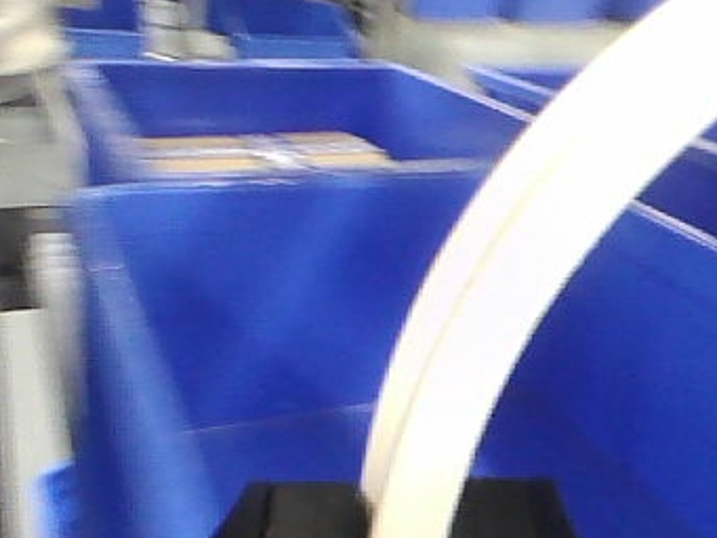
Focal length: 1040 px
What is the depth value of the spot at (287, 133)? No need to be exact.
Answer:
1.05 meters
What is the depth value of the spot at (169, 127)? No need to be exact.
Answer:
1.02 meters
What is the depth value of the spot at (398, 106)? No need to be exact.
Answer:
1.03 meters
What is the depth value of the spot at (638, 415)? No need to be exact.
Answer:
0.59 meters
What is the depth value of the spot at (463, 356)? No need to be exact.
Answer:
0.11 meters
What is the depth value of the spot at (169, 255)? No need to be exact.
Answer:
0.60 meters
